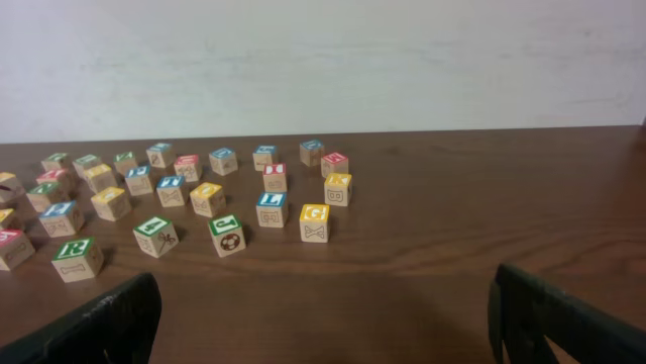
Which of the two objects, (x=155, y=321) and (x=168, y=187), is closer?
(x=155, y=321)

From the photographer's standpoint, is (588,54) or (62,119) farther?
(62,119)

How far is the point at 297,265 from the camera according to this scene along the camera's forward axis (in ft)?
1.091

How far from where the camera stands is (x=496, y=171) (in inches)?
18.49

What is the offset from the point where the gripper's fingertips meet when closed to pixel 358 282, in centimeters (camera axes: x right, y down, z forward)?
(3.7, 6.1, 21.4)

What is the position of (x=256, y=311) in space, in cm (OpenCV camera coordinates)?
(-5.5, 11.5, 28.7)

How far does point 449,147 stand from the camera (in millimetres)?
545

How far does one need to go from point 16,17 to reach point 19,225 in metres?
0.380

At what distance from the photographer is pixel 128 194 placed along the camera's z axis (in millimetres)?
465

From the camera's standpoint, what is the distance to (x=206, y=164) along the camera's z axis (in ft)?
1.755

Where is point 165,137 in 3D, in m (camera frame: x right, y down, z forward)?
(-0.304, -0.085, 0.641)

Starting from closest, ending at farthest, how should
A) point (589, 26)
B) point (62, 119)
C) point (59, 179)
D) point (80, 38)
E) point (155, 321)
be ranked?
1. point (155, 321)
2. point (59, 179)
3. point (589, 26)
4. point (80, 38)
5. point (62, 119)

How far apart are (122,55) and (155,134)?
0.151 meters

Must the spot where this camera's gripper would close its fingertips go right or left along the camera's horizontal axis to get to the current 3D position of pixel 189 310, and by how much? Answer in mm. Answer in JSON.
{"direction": "left", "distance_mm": 117}

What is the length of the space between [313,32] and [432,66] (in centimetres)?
20.8

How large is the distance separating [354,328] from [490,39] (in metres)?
0.502

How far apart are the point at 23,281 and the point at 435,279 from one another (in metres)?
0.413

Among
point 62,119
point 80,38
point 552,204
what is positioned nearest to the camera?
point 552,204

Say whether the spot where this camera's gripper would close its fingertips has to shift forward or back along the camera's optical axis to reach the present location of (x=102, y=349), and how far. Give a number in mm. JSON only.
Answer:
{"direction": "back", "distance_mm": 26}

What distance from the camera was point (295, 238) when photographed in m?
0.368

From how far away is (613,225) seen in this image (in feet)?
1.173

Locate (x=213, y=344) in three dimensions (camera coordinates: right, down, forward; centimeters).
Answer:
(-8.6, 13.2, 26.3)

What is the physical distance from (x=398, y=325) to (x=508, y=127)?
486 mm

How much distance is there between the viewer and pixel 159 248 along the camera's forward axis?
35.1 cm

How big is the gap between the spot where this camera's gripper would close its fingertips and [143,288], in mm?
47

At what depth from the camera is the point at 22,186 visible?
481 millimetres

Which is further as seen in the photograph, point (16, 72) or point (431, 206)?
point (16, 72)
